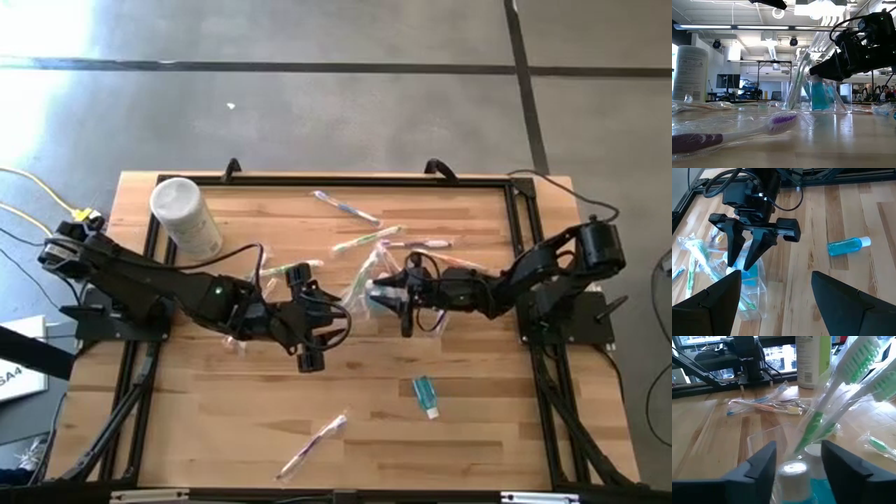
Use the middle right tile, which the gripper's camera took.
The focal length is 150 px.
Prompt: Please estimate the fingertips' distance from the toothbrushing station @ (752, 290). Report lengths in metres.
Response: 0.221 metres.

